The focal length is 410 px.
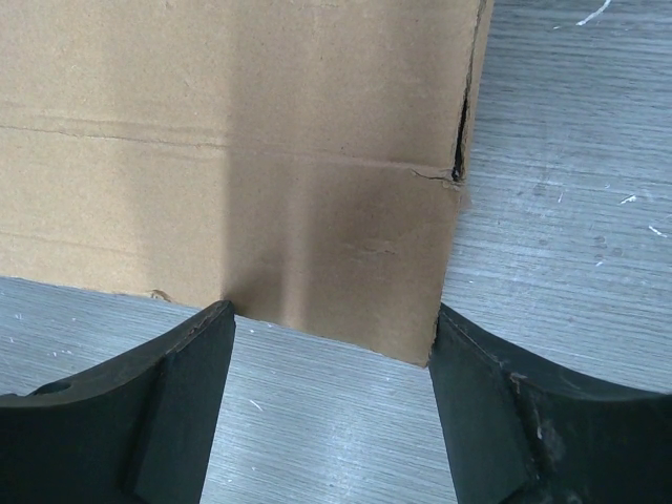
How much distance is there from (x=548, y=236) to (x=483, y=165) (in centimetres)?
4.3

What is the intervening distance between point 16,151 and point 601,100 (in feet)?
0.714

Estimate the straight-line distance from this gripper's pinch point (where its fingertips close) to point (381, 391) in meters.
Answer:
0.098

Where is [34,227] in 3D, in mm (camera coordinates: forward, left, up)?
(152, 110, 11)

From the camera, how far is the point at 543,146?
0.550ft

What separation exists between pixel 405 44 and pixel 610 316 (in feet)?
0.508

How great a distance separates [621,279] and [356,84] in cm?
14.7

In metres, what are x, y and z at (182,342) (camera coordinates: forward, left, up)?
(0.102, 0.037, -0.021)

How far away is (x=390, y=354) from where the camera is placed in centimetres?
13.5

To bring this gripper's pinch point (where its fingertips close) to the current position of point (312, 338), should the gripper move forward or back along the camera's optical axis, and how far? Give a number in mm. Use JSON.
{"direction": "forward", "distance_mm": 74}

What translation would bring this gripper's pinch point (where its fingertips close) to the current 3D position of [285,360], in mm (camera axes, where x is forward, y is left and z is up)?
(82, 23, -41)

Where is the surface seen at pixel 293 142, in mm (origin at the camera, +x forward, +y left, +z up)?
(121, 11, 34)

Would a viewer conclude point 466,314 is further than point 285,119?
Yes

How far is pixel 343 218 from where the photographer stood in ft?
0.407

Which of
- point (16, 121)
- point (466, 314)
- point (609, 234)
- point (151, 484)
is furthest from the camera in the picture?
point (466, 314)

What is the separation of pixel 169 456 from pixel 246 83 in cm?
10.0

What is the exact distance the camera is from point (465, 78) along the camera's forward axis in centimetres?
10.7

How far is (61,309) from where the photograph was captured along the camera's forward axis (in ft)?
0.848

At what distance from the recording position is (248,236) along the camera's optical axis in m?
0.134

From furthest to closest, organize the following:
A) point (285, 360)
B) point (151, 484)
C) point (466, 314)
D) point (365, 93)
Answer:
point (285, 360)
point (466, 314)
point (365, 93)
point (151, 484)

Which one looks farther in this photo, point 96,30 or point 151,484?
point 96,30

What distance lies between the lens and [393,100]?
0.112 m

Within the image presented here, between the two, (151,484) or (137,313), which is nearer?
(151,484)

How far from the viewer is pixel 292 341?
0.743 ft

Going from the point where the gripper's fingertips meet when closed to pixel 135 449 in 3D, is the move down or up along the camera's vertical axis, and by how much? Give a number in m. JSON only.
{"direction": "down", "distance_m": 0.018}

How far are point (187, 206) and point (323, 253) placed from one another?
0.158ft

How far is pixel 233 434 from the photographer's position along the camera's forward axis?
25.9 centimetres
